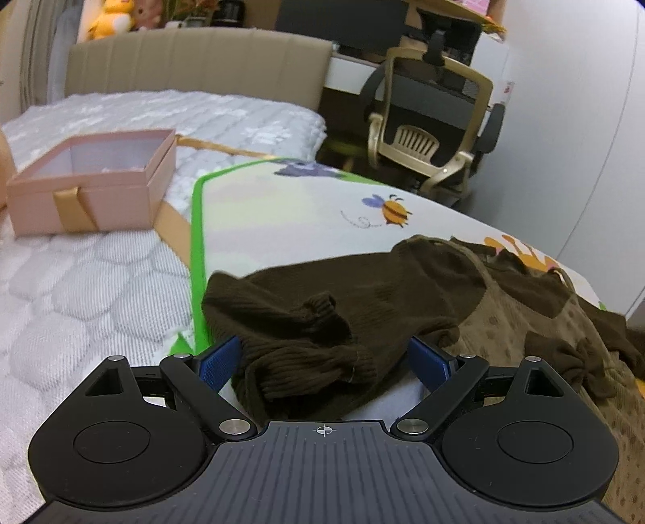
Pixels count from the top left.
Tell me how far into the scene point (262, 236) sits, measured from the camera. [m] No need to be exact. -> 0.30 meters
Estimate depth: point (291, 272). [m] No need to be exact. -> 0.24 meters
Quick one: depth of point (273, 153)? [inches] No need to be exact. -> 22 inches
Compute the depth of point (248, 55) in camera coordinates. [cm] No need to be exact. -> 105 centimeters
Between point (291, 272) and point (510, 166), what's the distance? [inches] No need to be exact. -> 57 inches
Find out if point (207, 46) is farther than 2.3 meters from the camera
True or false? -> false
